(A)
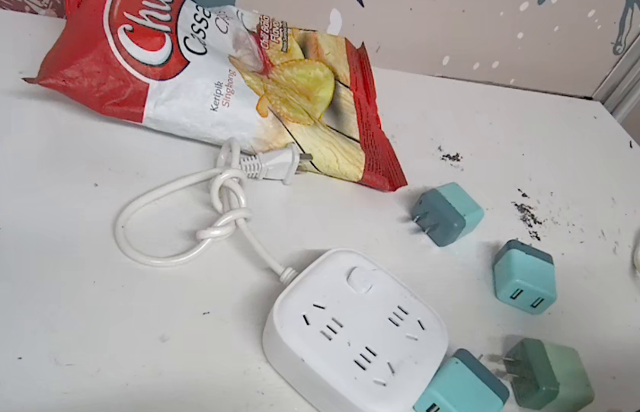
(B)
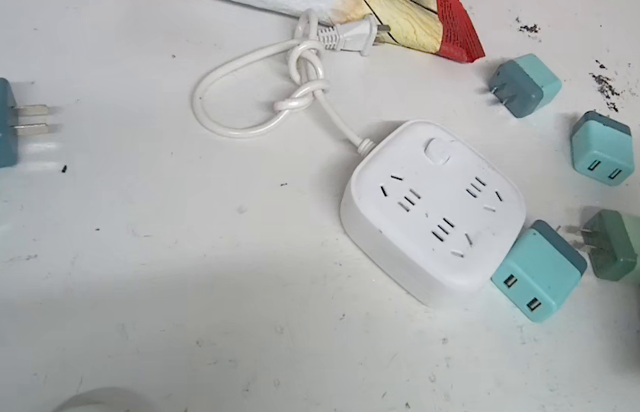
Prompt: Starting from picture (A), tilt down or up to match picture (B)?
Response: Down

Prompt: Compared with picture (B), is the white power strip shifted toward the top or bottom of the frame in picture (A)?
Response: Bottom

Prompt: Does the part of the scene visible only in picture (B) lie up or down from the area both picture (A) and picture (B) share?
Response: Down

